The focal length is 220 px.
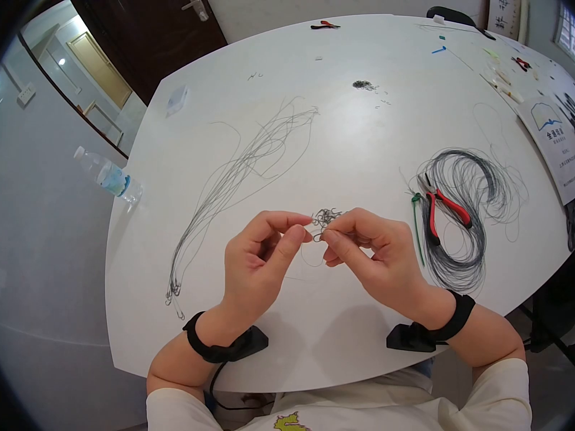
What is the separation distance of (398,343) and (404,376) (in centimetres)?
19.0

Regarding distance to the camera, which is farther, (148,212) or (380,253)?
(148,212)

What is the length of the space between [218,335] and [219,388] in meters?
0.168

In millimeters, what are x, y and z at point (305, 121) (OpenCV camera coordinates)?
(35, -188, 414)

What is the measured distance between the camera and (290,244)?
20.0 cm

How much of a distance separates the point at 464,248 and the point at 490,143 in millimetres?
255

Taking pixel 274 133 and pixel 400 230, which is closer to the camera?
pixel 400 230

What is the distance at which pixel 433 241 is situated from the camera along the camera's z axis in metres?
0.269

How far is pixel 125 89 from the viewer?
6.631ft

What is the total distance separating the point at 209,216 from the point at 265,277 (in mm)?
234

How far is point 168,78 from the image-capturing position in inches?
27.13

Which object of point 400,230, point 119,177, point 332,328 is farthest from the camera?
point 119,177

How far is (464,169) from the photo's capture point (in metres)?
0.296

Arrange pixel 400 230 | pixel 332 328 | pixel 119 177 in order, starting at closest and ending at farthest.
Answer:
1. pixel 400 230
2. pixel 332 328
3. pixel 119 177

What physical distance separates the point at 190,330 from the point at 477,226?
442 millimetres

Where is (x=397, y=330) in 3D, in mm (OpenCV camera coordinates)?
(130, 139, 214)

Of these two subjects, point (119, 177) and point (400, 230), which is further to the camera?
point (119, 177)

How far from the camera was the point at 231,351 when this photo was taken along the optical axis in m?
0.232

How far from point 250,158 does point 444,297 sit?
385 millimetres

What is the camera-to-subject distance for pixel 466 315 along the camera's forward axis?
0.526 ft

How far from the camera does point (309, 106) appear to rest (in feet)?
1.392

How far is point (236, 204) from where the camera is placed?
0.381 metres

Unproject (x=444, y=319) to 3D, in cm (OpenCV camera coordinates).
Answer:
(15.9, 10.8, 16.4)
